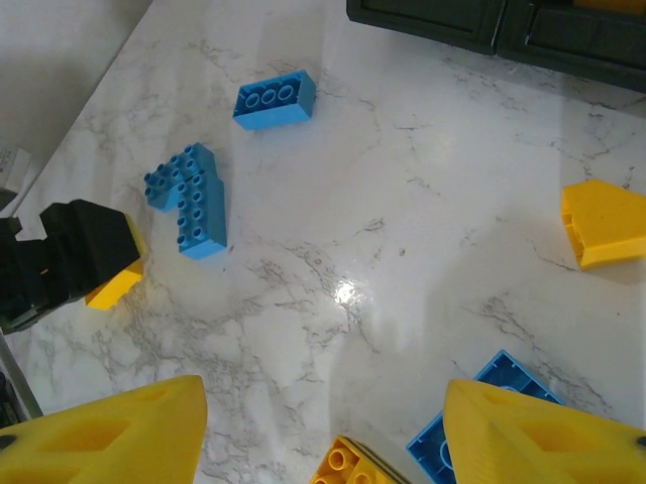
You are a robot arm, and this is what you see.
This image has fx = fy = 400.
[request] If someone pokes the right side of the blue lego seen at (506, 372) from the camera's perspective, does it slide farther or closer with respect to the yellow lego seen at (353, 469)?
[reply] closer
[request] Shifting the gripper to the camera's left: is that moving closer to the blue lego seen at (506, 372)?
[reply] no
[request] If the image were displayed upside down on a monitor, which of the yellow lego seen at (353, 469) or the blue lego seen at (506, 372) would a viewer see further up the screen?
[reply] the yellow lego
